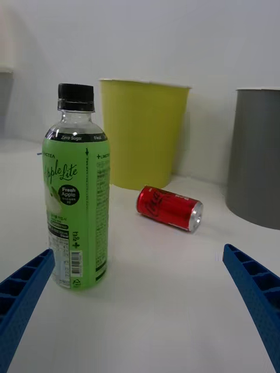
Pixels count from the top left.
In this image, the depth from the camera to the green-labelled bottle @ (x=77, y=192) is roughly 8.3 in.
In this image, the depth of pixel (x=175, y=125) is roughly 19.3 in.
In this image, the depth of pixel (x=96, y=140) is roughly 8.0 in.
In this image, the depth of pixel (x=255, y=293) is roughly 4.2 in.
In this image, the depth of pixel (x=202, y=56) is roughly 21.0 in.
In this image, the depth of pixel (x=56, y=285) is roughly 10.1 in.
